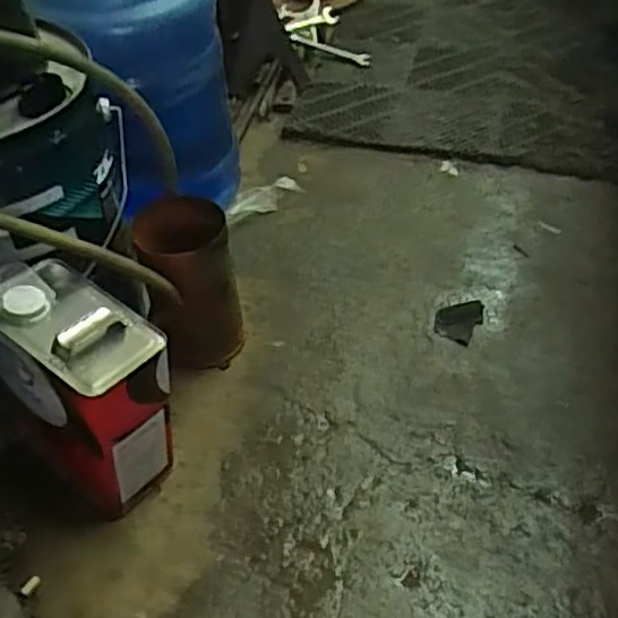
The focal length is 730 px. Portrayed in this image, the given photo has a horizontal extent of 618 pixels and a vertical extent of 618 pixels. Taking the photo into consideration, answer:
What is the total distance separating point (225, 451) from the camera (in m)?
0.93

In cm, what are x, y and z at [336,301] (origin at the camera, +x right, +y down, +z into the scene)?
(4.2, -1.1, 109.8)

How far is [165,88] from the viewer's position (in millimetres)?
1063

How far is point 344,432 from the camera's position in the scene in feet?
3.12

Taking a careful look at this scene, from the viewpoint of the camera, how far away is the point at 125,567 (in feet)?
2.71

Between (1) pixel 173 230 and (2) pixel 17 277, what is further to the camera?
(1) pixel 173 230

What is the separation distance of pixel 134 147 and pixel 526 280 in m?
0.60

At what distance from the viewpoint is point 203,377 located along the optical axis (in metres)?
1.02

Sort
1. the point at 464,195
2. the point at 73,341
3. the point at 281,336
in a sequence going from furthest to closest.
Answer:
the point at 464,195 → the point at 281,336 → the point at 73,341

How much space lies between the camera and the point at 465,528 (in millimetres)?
845

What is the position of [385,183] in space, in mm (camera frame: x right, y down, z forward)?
(138, -224, 1319)

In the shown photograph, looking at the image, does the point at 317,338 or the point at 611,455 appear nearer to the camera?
the point at 611,455

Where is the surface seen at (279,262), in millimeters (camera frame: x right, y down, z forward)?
(-45, -72, 1145)

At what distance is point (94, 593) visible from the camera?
81.2 centimetres

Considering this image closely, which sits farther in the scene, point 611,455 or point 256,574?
point 611,455

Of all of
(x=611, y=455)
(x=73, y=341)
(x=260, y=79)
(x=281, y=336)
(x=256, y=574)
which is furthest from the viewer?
(x=260, y=79)

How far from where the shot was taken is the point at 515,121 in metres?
1.41

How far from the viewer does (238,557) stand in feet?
2.74

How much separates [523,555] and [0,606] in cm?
54.6

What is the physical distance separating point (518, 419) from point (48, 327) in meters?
0.58

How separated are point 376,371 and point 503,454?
21.0cm

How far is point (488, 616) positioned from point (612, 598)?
0.14 meters

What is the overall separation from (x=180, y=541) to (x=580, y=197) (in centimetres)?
88.2
